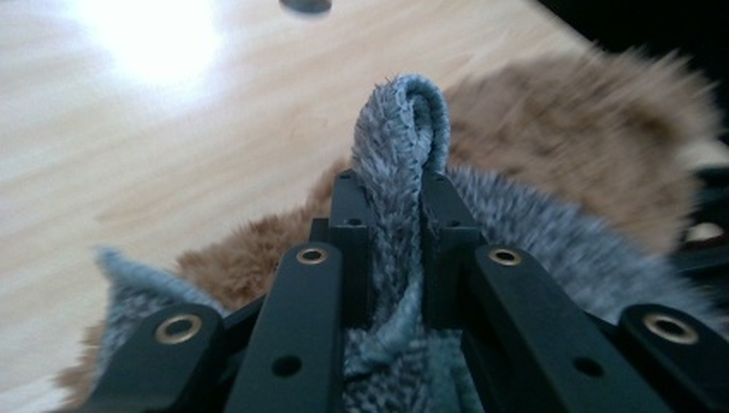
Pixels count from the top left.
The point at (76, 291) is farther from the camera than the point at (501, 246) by 4 in.
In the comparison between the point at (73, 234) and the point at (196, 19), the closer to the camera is the point at (73, 234).
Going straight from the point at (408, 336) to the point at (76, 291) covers 7 in.
